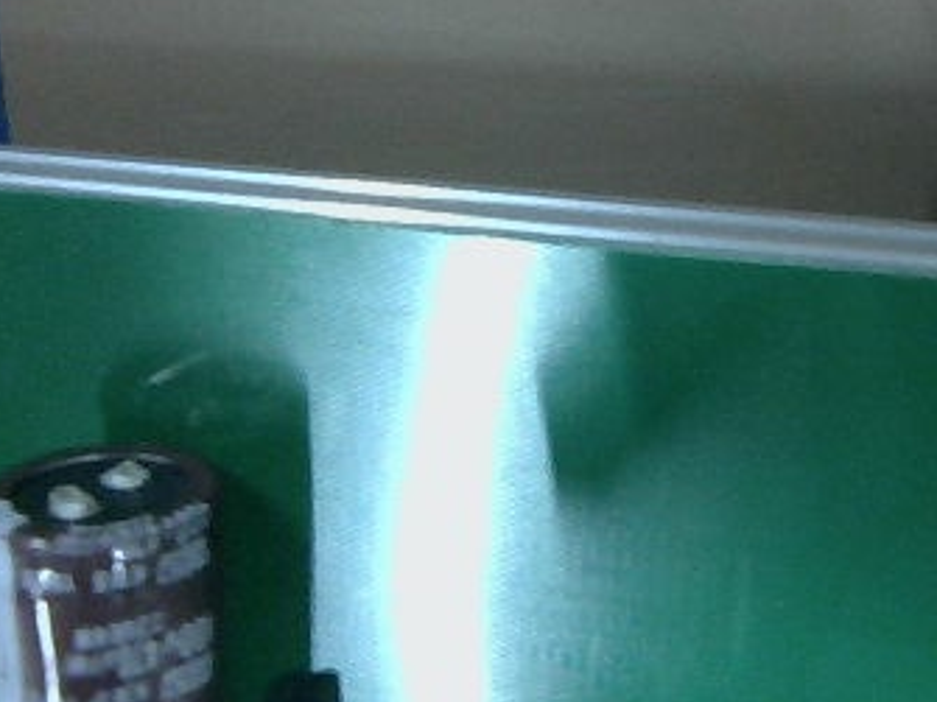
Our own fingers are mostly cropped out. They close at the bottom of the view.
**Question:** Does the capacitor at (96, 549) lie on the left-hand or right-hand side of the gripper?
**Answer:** Left.

